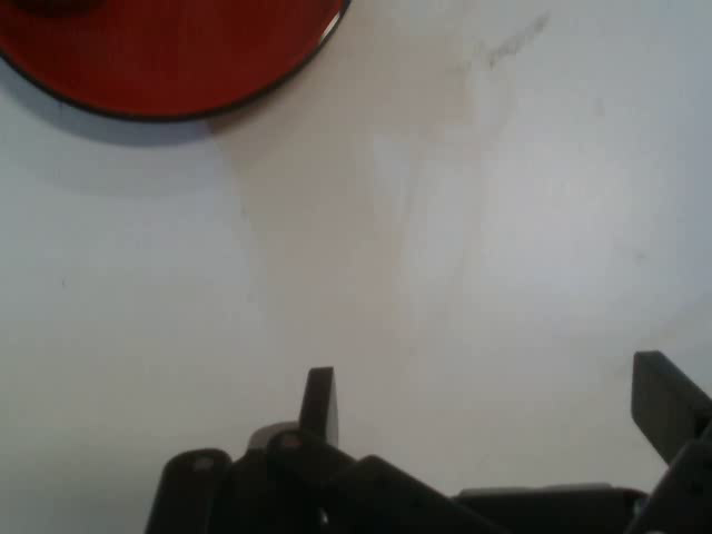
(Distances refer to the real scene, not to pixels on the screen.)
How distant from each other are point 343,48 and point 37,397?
283 mm

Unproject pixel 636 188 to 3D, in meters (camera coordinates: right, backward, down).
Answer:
(0.177, -0.430, -0.049)

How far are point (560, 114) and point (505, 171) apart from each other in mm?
51

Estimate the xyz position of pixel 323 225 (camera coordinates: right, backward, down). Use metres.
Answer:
(-0.021, -0.419, -0.026)

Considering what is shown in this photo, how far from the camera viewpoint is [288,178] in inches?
16.52

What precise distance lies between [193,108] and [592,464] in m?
0.323

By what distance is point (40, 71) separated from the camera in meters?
0.384

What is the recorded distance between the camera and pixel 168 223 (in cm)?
41.5

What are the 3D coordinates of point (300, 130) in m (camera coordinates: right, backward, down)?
(-0.035, -0.422, -0.085)

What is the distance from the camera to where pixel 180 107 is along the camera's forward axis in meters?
0.394

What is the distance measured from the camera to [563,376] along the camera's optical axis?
42.1 cm

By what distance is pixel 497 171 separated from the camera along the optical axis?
1.398 ft

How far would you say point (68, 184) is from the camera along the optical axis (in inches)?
16.27

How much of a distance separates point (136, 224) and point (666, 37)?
1.168 ft

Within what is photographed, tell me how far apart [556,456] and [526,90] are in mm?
230

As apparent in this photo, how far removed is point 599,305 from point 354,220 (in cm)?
16.2

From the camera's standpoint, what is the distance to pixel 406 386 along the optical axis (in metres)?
0.416

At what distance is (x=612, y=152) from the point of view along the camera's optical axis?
0.430 metres
